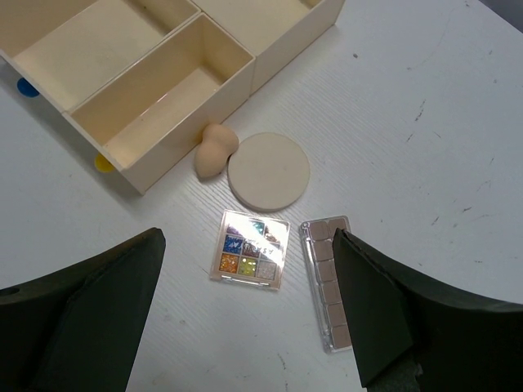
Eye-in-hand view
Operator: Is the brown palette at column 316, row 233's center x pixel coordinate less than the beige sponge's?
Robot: no
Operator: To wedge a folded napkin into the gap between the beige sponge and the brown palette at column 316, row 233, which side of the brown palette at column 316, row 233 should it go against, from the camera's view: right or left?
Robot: left
